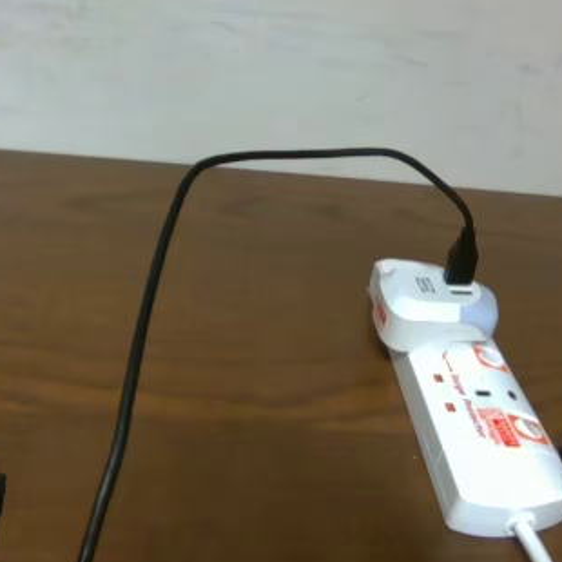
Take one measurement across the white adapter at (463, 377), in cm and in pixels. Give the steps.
Real size ≈ 15.9 cm
Edges: (422, 263), (522, 541)
Apparent size = √((522 − 422)² + (541 − 263)²) = 295 px
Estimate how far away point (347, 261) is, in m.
0.476
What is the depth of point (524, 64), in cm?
56.9
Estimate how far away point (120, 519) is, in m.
0.265
